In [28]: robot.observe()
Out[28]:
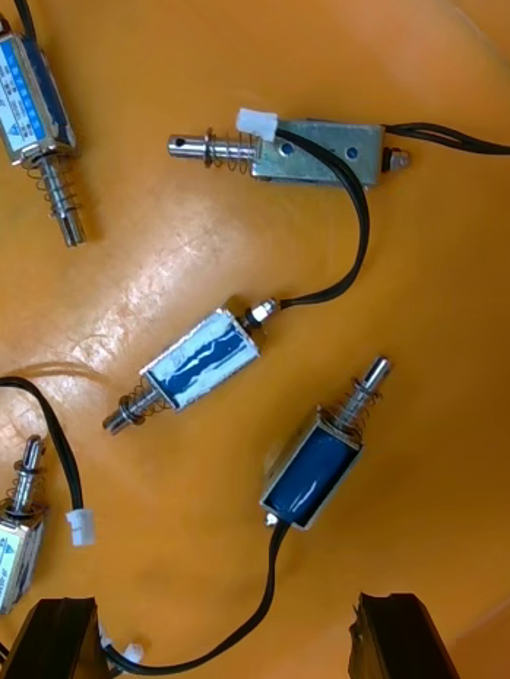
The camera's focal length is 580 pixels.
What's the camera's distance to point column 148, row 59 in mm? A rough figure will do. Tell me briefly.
Around 151 mm.
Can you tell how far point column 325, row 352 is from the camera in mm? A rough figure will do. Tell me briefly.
About 160 mm.
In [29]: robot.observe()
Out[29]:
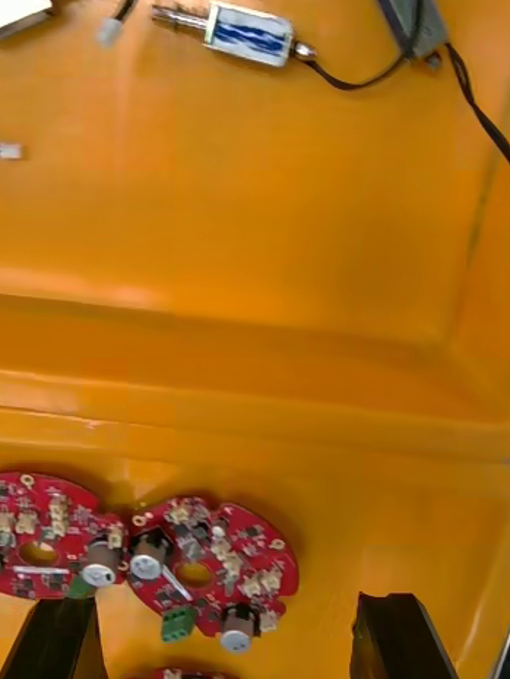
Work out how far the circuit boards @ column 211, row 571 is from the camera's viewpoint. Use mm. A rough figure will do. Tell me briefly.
Roughly 280 mm.
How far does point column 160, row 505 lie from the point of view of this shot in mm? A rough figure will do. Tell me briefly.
Approximately 269 mm.
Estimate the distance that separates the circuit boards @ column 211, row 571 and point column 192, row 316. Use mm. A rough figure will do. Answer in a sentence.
That's roughly 128 mm.
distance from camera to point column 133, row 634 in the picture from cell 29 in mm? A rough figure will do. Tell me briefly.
303 mm from the camera.
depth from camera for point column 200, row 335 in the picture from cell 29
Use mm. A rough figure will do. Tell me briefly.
Looks like 237 mm.
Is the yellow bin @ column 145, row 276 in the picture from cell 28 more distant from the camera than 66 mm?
yes
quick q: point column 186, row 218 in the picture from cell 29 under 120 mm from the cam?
no
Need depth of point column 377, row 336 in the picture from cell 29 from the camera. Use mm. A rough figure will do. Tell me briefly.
257 mm or so.
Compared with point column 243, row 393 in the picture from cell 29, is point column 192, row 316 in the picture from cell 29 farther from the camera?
yes
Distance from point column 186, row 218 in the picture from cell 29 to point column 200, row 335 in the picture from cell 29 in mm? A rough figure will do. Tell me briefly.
Close to 49 mm.
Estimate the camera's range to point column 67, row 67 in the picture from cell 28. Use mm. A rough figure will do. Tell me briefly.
Depth: 153 mm.
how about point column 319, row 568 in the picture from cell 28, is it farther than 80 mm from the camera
yes
